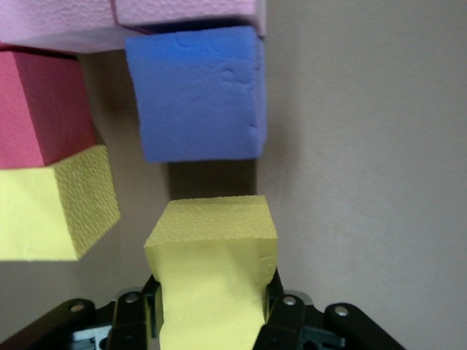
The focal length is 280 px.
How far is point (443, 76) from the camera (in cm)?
16.2
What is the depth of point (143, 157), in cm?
20.6
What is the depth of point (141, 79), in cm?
13.1
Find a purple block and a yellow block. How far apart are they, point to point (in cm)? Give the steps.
Purple block: at (198, 98), depth ≈ 13.0 cm
Yellow block: at (212, 277), depth ≈ 12.5 cm
Gap across the image ≈ 8.1 cm
Depth gap = 13.0 − 12.5 = 0.5 cm
Distance = √(gap across the image² + depth gap²) = √(8.1² + 0.5²) = 8.1 cm
